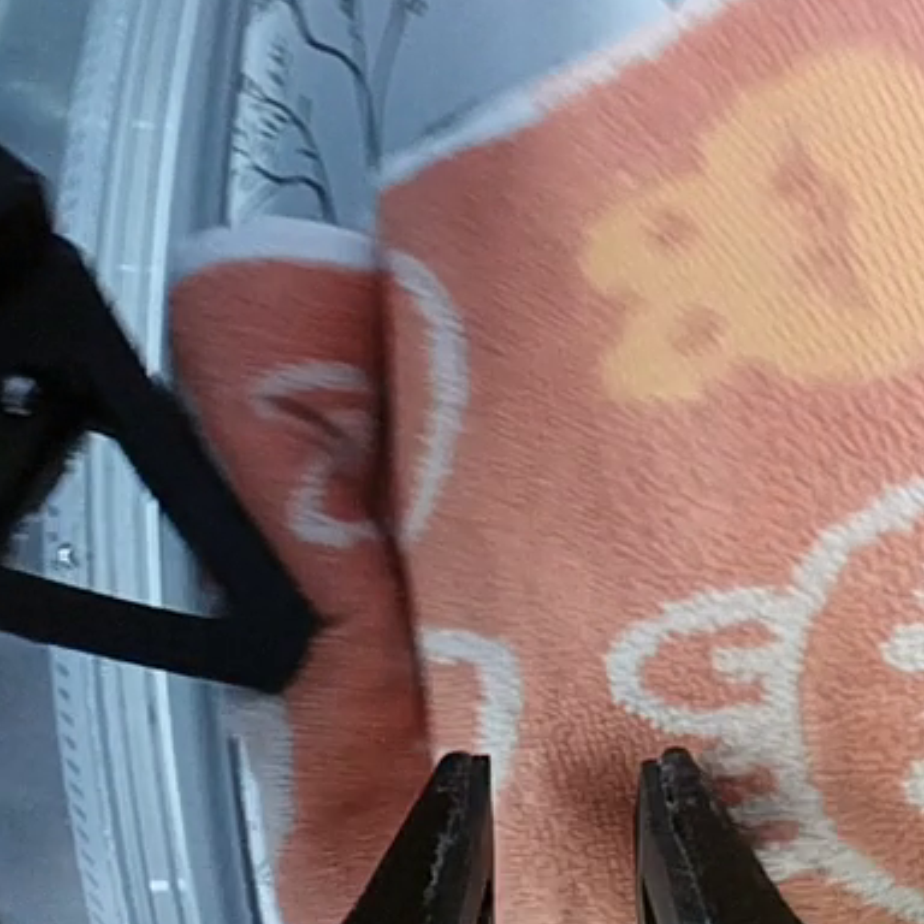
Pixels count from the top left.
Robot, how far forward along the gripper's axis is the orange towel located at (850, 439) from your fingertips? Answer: The approach depth from the fingertips to the orange towel located at (850, 439) is about 0.014 metres.
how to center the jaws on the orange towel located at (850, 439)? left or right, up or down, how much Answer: To face the orange towel located at (850, 439) head-on, the hand should translate 0.032 metres right and 0.042 metres up.
